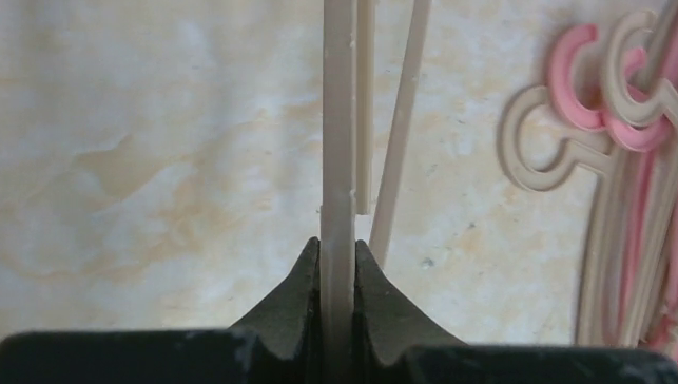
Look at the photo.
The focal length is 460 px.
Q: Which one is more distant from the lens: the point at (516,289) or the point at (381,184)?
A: the point at (516,289)
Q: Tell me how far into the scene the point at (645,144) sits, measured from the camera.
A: approximately 360 mm
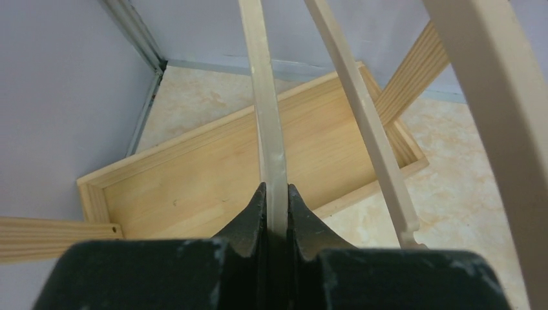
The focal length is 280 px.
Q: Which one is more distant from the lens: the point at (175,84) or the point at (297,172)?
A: the point at (175,84)
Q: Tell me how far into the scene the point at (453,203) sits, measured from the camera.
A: approximately 496 mm
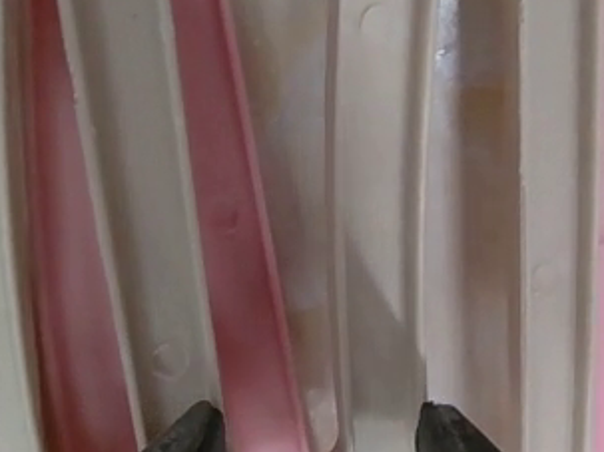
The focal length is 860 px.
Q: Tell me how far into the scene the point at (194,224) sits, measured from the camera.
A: approximately 149 mm
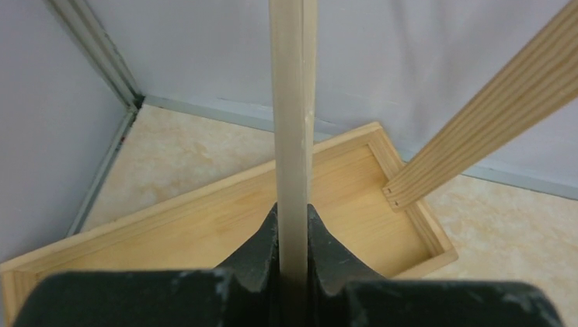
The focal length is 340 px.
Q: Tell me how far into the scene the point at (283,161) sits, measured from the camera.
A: approximately 85 mm
